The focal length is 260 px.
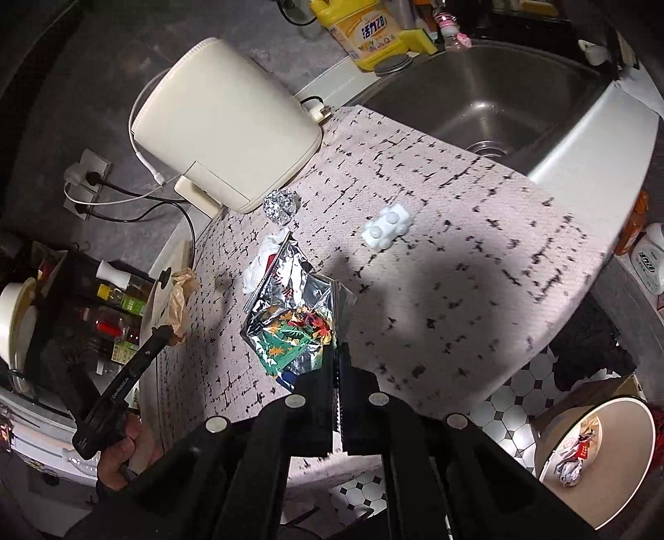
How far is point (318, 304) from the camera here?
13.8cm

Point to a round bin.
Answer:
(613, 411)

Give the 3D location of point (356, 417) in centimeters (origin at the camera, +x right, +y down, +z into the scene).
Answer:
(0.8, 4.3, 7.4)

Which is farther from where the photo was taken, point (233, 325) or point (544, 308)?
point (233, 325)

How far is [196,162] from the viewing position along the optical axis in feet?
0.941

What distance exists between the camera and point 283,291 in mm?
145

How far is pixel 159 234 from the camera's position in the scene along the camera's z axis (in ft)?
1.784

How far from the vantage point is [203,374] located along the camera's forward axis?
1.025ft

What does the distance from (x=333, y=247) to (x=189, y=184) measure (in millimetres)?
322

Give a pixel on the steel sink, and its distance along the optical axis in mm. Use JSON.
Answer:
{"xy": [489, 104], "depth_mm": 346}

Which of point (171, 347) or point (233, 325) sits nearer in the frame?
point (233, 325)

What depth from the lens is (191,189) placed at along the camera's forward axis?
1.284 feet

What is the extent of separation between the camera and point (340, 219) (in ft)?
0.861

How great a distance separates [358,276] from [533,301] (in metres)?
0.142

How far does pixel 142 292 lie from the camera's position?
0.550 meters

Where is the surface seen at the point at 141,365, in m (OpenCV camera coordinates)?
(-0.182, 0.078, 0.184)

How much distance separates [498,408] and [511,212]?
3.107 ft

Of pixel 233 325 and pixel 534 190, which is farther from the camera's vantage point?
pixel 233 325

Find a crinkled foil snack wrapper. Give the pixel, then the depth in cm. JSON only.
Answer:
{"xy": [291, 320], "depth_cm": 13.8}

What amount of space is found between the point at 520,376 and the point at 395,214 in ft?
3.158
